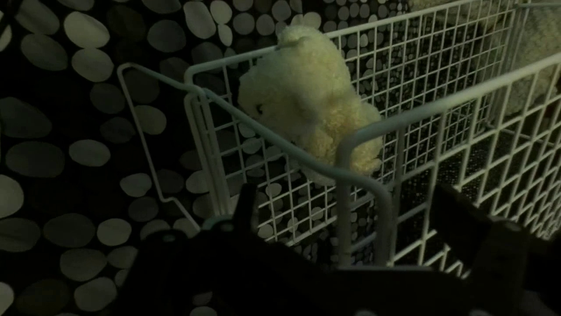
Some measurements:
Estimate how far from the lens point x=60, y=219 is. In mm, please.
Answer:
~399 millimetres
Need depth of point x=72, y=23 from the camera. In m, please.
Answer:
~0.338 metres
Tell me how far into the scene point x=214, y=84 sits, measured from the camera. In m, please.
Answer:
~0.438 metres
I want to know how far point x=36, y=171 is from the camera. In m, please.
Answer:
~0.370 metres
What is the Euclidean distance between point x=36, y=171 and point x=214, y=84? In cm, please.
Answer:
~23.3 centimetres
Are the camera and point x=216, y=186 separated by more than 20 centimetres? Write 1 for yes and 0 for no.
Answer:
1
